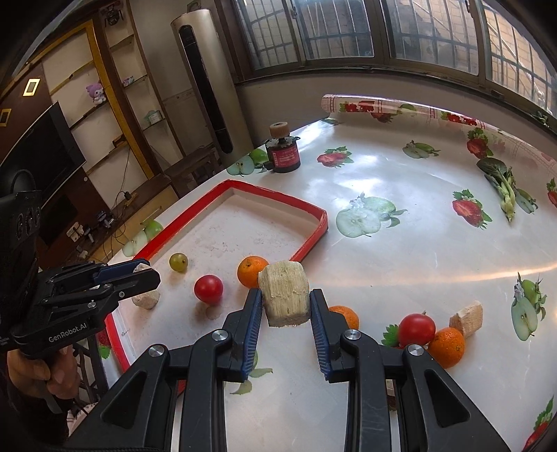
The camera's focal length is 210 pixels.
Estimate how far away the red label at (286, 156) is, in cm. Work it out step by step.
Real size ~ 4.7 cm
Edges: (273, 160), (298, 153)
Apparent size = sqrt((298 - 273)**2 + (160 - 153)**2) = 26 px
Depth = focal length * real size / apparent size = 210 * 4.7 / 26 = 38.0 cm
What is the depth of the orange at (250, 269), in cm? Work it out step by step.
Real size ~ 3.4 cm
Edges: (244, 285), (257, 256)
Apparent size = sqrt((257 - 244)**2 + (285 - 256)**2) = 32 px
Depth = focal length * real size / apparent size = 210 * 3.4 / 32 = 22.3 cm
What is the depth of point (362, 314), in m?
0.188
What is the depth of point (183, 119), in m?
1.709
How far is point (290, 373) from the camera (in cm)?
16.5
